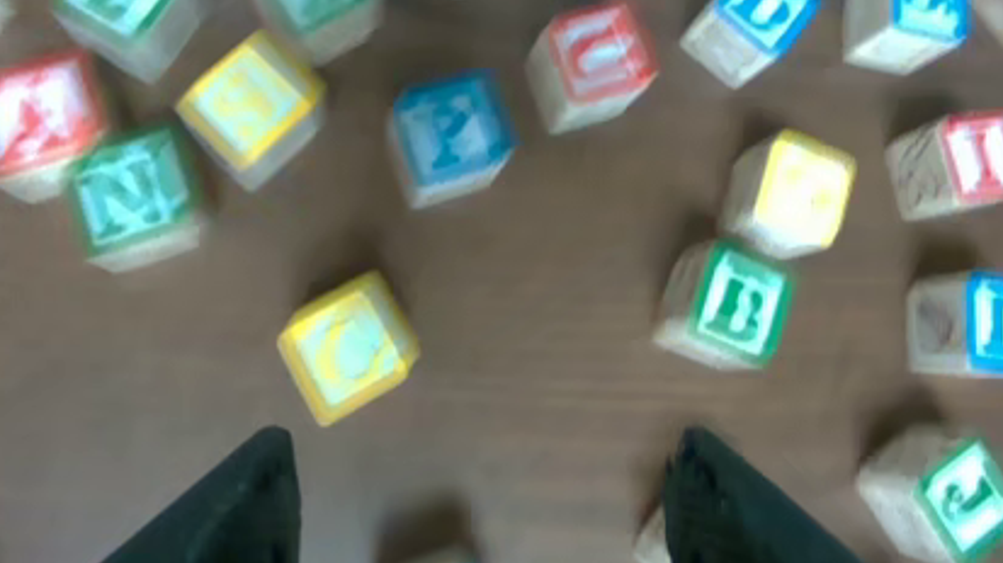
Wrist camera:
<question>How wide is the yellow-faced cube at (350, 343) from the gripper's point of view?
[a] 1.8 centimetres [b] 3.6 centimetres [c] 0.9 centimetres</question>
<answer>b</answer>
<question>Please give distance of the blue-edged cube at (448, 132) from the yellow-faced cube at (350, 343).
[a] 7.2 centimetres [b] 14.8 centimetres [c] 62.6 centimetres [d] 30.4 centimetres</question>
<answer>a</answer>
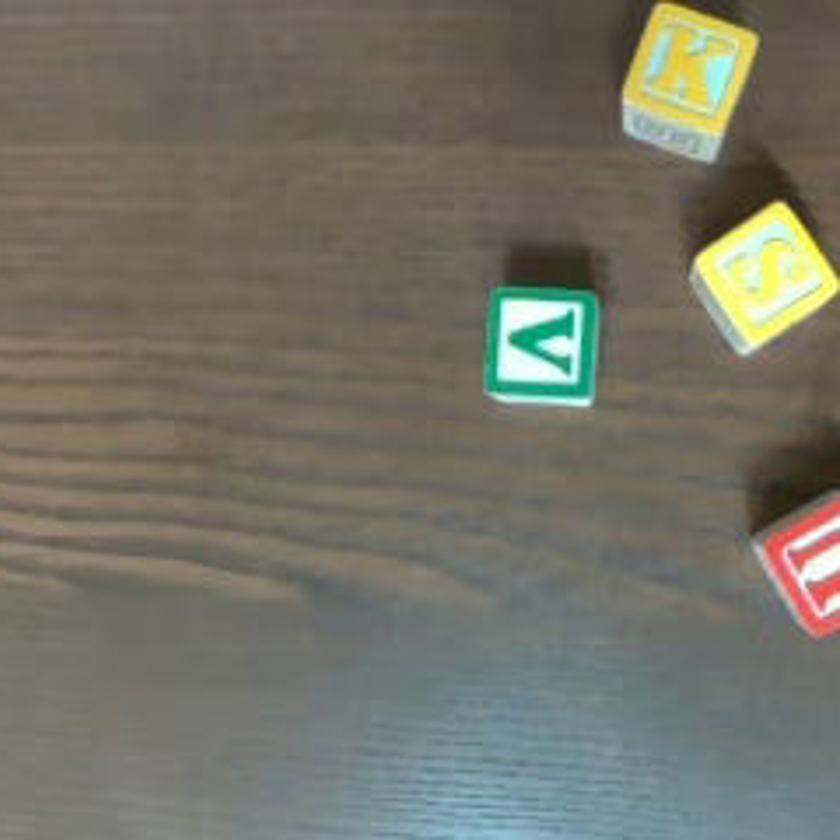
<question>How wide is the green block at (547, 320) from the gripper's point of view?</question>
<answer>3.1 centimetres</answer>
<question>Please give distance of the yellow-faced cube at (764, 278) from the green block at (547, 320).
[a] 4.0 centimetres [b] 6.1 centimetres [c] 2.7 centimetres [d] 9.1 centimetres</question>
<answer>b</answer>
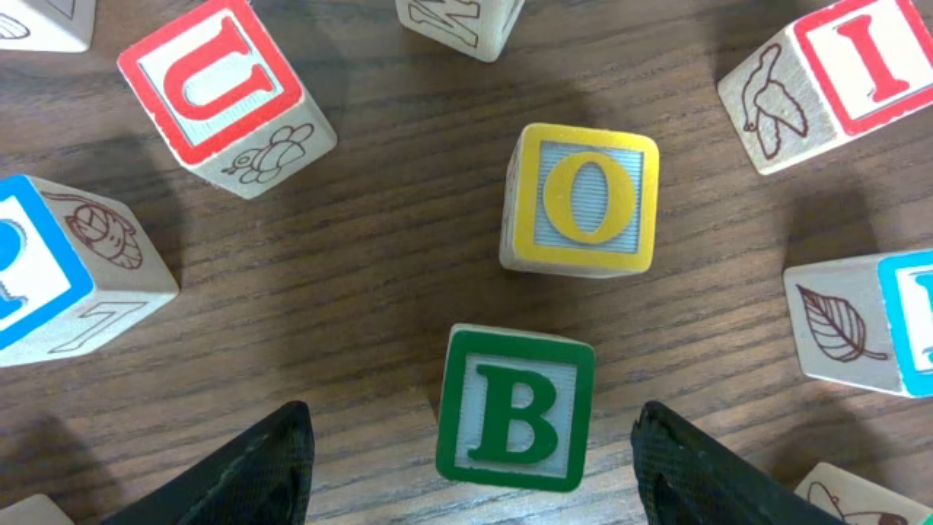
<question>Please give distance of the yellow-faced cube at (580, 187) from the green block at (516, 398).
[a] 2.2 centimetres [b] 19.6 centimetres [c] 4.6 centimetres [d] 9.5 centimetres</question>
<answer>c</answer>
